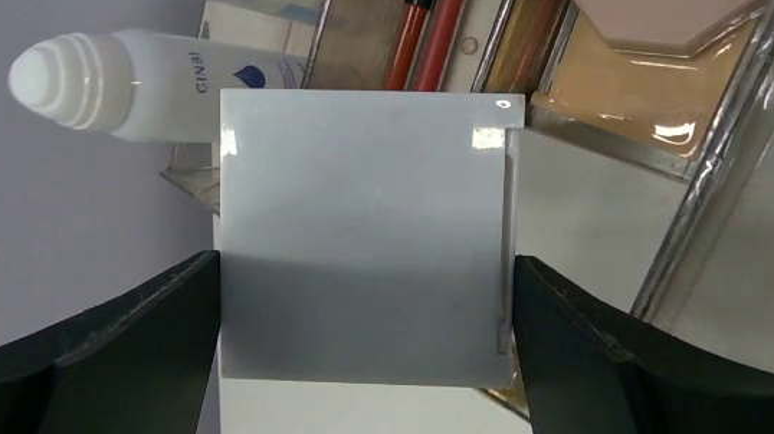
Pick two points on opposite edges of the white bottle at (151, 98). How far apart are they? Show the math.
Real span ≈ 4.2 cm
Edge pixels: (144, 142), (162, 33)
Span in the image = √((162 - 144)² + (142 - 33)²) = 110 px
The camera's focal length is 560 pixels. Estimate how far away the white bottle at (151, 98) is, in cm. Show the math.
Distance = focal length · real span / span in the image = 560 · 4.2 / 110 = 21.4 cm
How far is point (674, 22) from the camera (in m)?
0.181
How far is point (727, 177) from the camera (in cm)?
21.0
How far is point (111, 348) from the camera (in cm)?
8.7
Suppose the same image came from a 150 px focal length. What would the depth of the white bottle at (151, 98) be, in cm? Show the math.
Distance = focal length · real span / span in the image = 150 · 4.2 / 110 = 5.7 cm
